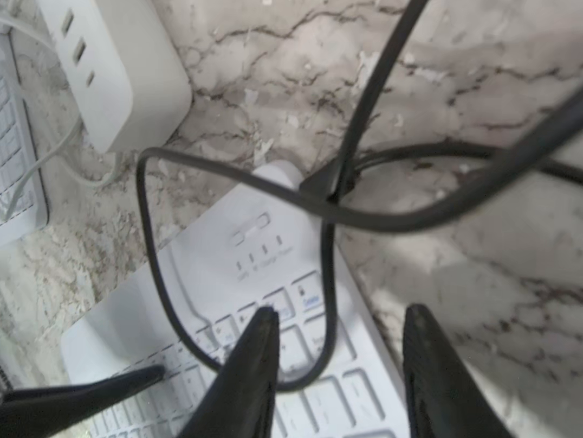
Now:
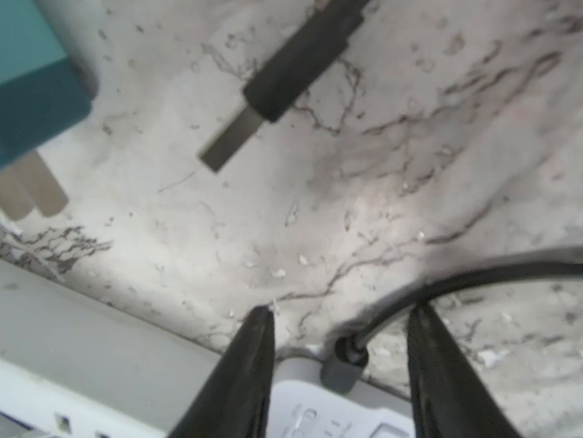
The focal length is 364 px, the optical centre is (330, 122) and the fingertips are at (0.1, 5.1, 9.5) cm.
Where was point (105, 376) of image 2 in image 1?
[114, 7]
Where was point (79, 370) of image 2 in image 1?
out of view
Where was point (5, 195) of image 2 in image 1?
out of view
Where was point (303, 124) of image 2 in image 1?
out of view
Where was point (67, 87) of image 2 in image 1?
out of view
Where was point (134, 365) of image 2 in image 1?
[133, 20]
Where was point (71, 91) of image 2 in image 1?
out of view
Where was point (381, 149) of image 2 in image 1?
out of view
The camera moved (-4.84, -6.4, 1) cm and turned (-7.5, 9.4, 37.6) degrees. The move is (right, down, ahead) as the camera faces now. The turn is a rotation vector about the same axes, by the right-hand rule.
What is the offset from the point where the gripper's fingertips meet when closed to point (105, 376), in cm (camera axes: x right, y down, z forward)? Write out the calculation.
Match in image 1: (114, 7)
Lens distortion: small, but non-square pixels can throw off triangulation
Depth ~ 11.3 cm
Right of the camera ~ -7.0 cm
Down from the camera ~ 7.4 cm
From the fingertips = (right, down, depth) - fingertips = (-7.0, 7.4, 11.3) - (0.1, 5.1, 9.5) = (-7.1, 2.3, 1.8) cm
Would closing now pinch that exact spot? no
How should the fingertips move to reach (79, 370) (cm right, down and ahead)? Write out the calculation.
Match in image 1: out of view, so can't triangulate
Depth ~ 11.2 cm
Right of the camera ~ -7.8 cm
Down from the camera ~ 7.1 cm
From the fingertips = (right, down, depth) - fingertips = (-7.8, 7.1, 11.2) - (0.1, 5.1, 9.5) = (-7.9, 2.0, 1.7) cm
Would closing now pinch that exact spot? no
